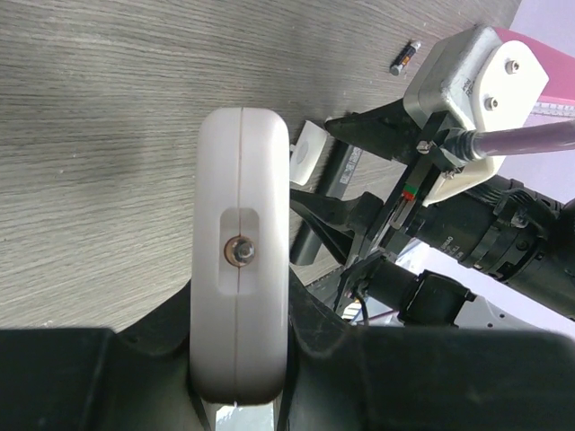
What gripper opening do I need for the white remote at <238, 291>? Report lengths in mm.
17 millimeters
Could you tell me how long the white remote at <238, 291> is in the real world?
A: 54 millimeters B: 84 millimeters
A
